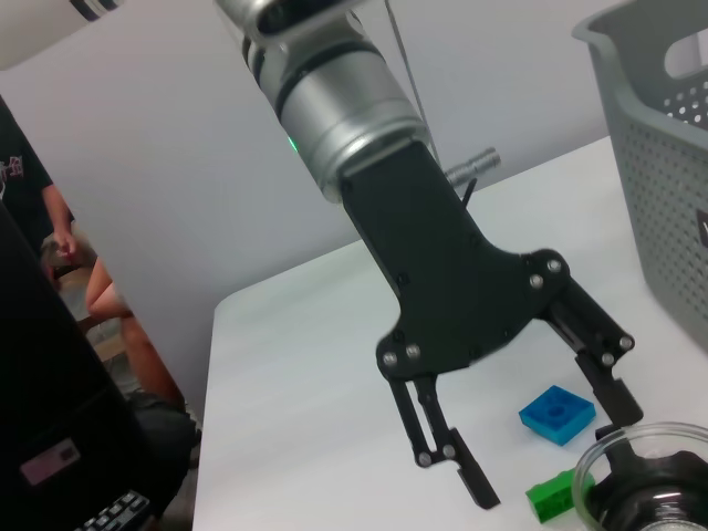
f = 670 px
With 12 o'clock as straight ahead, which is closer to the direction of the green block at (551, 497) for a viewer at the camera looking where it looks: 3 o'clock or 9 o'clock? -> 3 o'clock
If I push the green block at (551, 497) from its right side, will it move toward the centre or away from the centre of the photo? -> toward the centre
